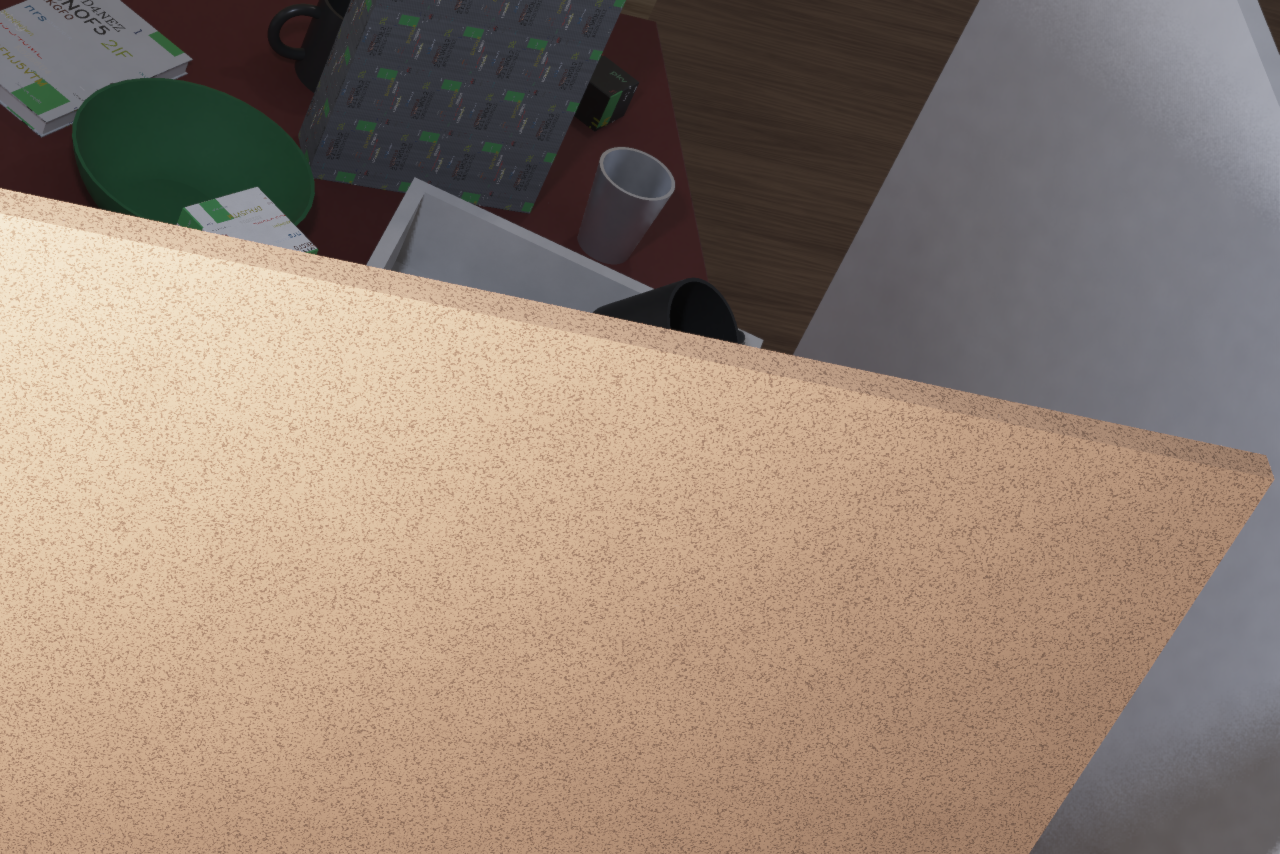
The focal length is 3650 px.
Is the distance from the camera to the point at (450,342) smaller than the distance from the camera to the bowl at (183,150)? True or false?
True
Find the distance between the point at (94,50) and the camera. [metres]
2.91 m
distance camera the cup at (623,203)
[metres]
2.93 m
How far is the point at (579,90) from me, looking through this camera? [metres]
2.91 m
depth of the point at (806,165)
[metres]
4.70 m
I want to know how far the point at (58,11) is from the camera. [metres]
2.93 m
